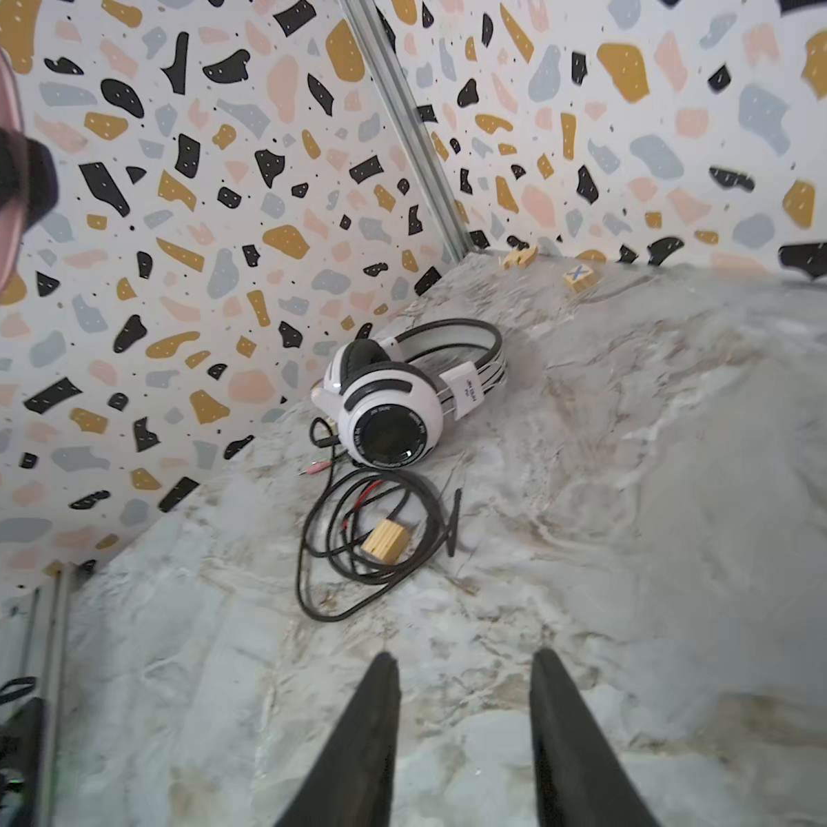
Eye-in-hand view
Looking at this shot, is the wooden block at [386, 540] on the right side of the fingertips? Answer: Nope
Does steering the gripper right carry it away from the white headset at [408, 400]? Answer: Yep
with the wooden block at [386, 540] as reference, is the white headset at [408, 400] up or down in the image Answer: up
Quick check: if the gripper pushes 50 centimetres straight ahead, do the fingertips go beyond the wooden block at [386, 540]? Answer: Yep
